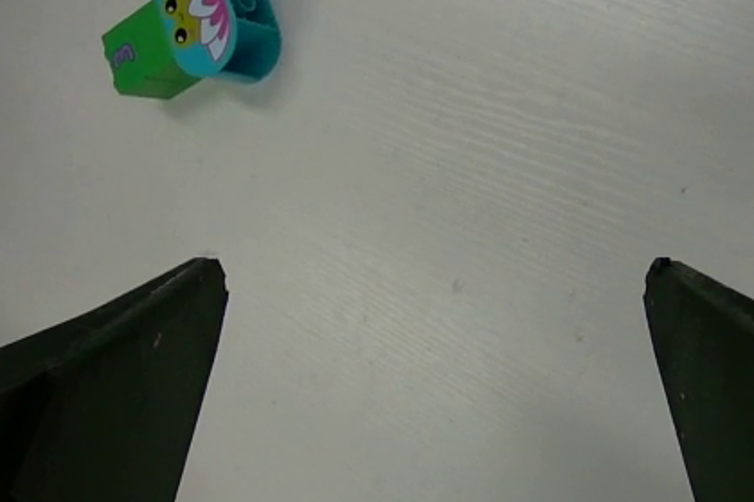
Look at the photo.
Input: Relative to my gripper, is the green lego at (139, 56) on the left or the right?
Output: Left
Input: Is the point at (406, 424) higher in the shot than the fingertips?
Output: No
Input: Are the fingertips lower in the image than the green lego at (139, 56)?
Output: Yes
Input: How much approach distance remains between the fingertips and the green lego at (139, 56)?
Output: Approx. 17.2 cm
